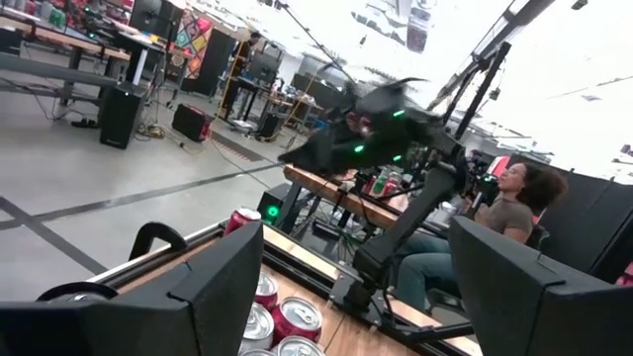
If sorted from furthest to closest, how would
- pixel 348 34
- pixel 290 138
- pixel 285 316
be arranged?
pixel 290 138
pixel 348 34
pixel 285 316

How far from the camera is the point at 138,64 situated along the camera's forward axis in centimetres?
368.2

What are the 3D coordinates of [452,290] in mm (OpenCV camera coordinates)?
(806, 660, 1919)

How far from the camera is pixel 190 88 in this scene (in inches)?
219.23

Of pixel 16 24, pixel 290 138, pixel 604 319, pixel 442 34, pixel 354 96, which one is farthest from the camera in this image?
pixel 290 138

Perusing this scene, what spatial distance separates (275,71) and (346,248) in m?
3.82

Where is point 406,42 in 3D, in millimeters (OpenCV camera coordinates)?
(1324, -2100, 4832)

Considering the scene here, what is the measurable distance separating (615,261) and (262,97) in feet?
18.39

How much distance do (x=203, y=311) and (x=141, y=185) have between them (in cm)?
308.2

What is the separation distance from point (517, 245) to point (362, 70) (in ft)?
17.80

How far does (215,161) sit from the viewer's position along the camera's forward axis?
4.11 metres

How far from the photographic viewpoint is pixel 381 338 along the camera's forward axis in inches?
26.77

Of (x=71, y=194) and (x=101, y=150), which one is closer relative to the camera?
(x=71, y=194)

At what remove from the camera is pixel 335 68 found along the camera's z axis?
529.0cm

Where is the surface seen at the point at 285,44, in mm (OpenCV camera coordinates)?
(-553, -2253, 5310)

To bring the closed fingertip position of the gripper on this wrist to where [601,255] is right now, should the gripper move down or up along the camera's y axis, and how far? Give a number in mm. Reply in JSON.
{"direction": "down", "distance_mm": 119}

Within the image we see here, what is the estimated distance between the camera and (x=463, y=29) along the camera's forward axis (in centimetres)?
414.1

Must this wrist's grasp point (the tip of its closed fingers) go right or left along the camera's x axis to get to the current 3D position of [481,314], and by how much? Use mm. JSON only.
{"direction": "right", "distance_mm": 34}

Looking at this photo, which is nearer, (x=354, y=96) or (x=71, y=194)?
(x=354, y=96)

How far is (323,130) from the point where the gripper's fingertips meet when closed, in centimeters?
39.0

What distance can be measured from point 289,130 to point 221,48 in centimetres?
178.2

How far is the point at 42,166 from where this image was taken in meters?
2.38

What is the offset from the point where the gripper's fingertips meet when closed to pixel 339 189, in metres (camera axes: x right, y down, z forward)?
(0.107, 0.030, 1.674)

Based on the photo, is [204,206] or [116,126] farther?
[116,126]

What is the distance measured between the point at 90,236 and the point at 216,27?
14.657 ft

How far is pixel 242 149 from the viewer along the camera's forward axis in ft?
16.71

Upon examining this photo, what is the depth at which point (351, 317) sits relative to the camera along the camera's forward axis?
0.70 metres
